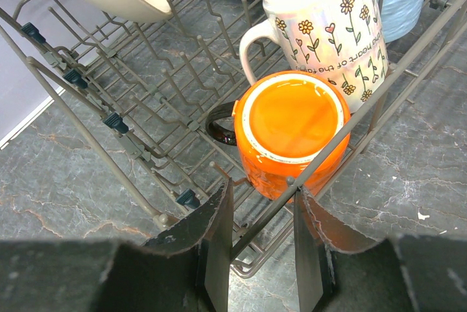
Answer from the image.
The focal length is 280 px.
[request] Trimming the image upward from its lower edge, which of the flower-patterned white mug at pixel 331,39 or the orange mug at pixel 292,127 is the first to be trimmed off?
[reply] The orange mug
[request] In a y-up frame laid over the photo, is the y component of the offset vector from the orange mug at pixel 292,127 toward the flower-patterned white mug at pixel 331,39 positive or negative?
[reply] Positive
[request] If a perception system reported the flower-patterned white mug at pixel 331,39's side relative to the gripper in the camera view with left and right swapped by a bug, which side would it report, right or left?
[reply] Left
